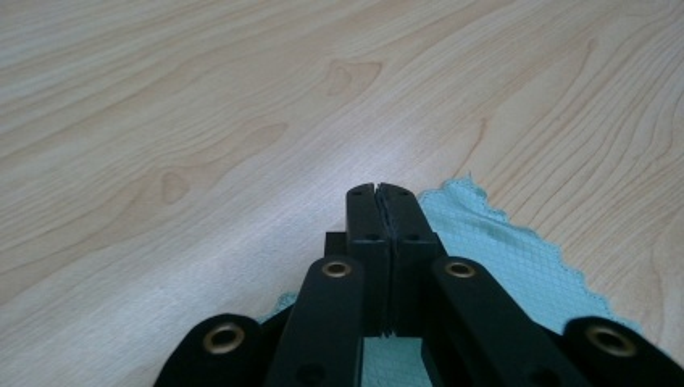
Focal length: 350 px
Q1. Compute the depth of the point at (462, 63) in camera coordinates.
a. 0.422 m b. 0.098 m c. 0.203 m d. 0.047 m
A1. c. 0.203 m

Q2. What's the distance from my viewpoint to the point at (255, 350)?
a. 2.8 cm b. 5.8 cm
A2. b. 5.8 cm

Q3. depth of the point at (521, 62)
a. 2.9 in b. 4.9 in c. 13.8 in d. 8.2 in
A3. d. 8.2 in

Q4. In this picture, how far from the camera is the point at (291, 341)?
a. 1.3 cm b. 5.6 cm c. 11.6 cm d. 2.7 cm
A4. b. 5.6 cm

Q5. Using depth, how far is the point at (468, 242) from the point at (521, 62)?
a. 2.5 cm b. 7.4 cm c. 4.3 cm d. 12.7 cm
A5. d. 12.7 cm

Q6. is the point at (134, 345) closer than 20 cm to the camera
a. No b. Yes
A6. b. Yes

